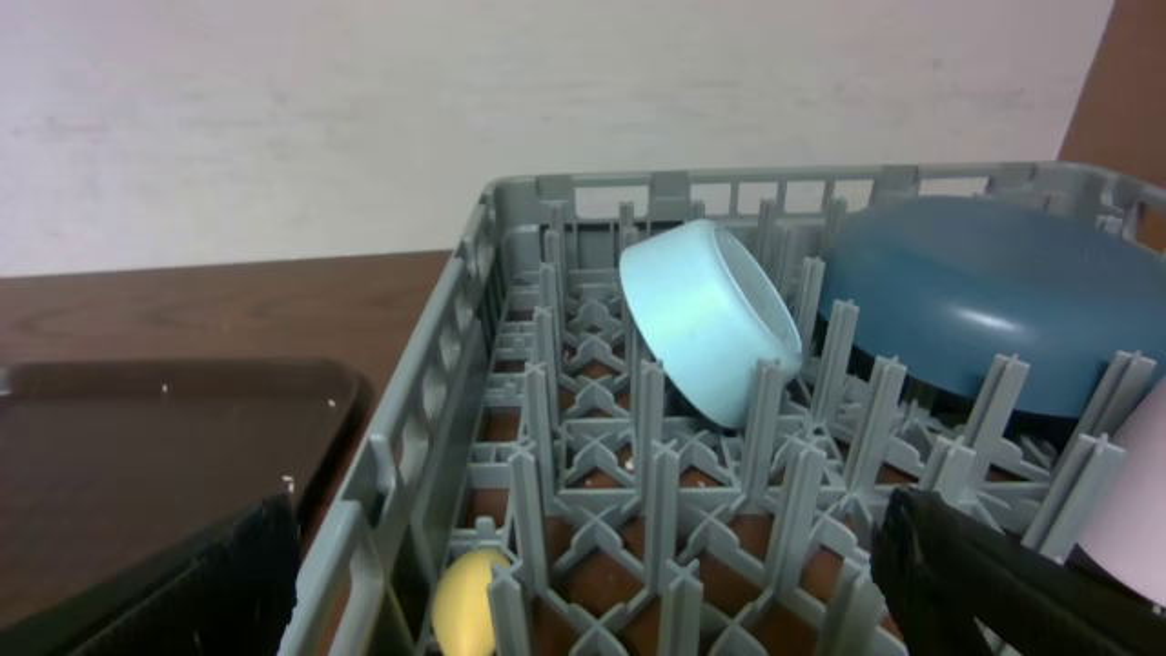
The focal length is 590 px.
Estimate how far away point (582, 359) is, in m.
0.401
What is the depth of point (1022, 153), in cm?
60.2
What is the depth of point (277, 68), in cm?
51.0
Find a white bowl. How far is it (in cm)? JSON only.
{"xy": [711, 312], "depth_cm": 28.1}
